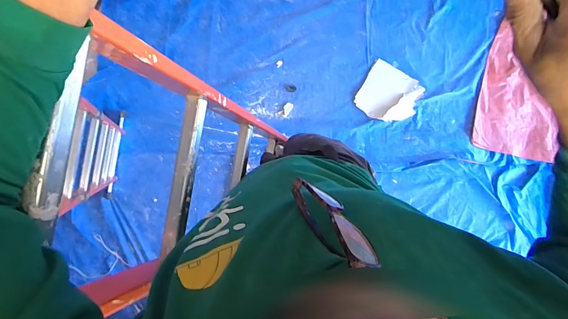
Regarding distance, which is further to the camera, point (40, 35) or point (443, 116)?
point (443, 116)

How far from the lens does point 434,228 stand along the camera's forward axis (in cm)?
33.2

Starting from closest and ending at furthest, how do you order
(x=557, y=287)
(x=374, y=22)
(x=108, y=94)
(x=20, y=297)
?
(x=20, y=297), (x=557, y=287), (x=108, y=94), (x=374, y=22)

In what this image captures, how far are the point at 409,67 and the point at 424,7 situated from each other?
0.490 metres

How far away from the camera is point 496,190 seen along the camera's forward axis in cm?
234.0

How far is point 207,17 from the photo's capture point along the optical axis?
2364 mm

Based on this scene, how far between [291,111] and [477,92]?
52.05 inches

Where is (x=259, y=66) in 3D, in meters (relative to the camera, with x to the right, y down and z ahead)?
(-0.168, -0.645, 2.371)

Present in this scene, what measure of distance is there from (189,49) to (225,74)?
1.001 feet

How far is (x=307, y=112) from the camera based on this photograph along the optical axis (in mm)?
2362

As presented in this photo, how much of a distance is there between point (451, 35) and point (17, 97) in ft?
9.171

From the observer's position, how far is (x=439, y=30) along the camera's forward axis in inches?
97.96

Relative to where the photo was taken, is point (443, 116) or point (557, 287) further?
point (443, 116)

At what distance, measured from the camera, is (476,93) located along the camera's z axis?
2.409 meters

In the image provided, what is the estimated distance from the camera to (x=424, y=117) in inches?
92.82

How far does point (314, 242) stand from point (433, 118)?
7.676 ft

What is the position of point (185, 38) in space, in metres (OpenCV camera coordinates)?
(-0.674, -0.831, 2.343)

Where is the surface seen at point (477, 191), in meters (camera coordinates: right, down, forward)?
(1.331, 0.218, 2.350)

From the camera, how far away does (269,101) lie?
2342mm

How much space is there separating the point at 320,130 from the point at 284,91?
36.9 cm

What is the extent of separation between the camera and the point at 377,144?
2322mm

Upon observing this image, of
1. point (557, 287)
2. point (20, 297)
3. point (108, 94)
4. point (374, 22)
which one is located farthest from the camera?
point (374, 22)

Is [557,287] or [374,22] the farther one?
[374,22]
